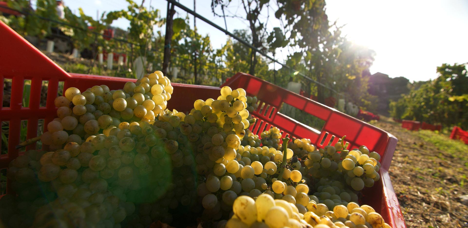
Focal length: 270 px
The overall length of the grape stem seen at 284,158 works out to five centimetres.
From the viewpoint of this photo, the bunch of green grapes seen at 105,109 is thirty-two centimetres away.
